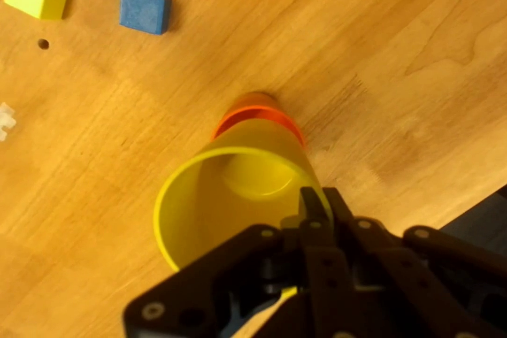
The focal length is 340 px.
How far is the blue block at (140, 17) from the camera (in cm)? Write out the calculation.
True size: about 3.8 cm
Endpoints: (120, 17), (168, 17)
Size in the image = 168 - 120 = 48 px
Distance = focal length * true size / size in the image = 340 * 3.8 / 48 = 26.9 cm
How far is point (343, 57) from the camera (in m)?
0.327
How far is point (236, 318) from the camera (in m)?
0.107
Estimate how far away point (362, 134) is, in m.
0.362
